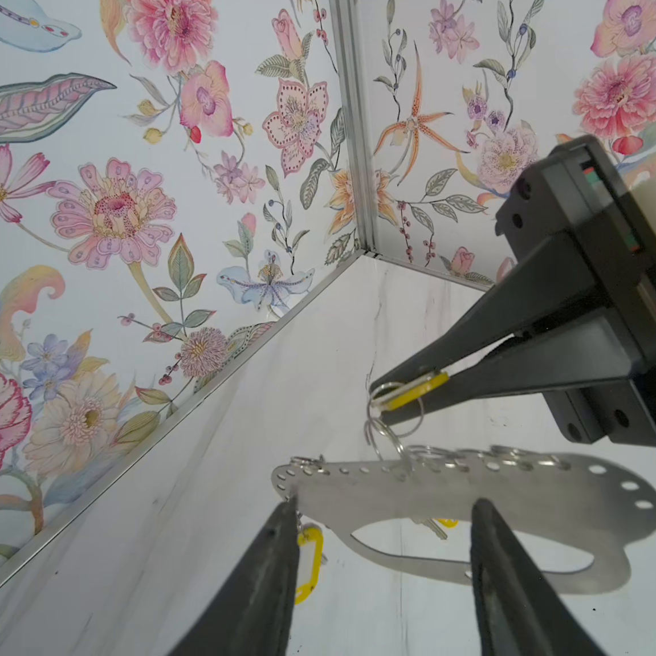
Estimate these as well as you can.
How do I reposition the tool tip sideways and up or down so it's aimed at the yellow tag near (416, 388)? (in centimetres)
Answer:
right: 1.1 centimeters / up: 1.1 centimeters
How far ahead along the tool axis is the yellow tag near (416, 388) from the TCP?
(A) 2.0 centimeters (B) 6.1 centimeters (C) 3.5 centimeters
Answer:
C
